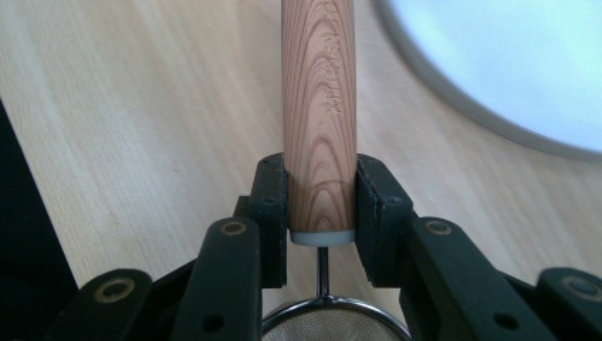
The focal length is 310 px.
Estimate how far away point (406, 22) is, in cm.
12.7
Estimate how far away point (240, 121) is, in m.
0.140
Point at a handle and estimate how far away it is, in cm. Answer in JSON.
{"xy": [320, 107], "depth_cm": 9.1}
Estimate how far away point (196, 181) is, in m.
0.139
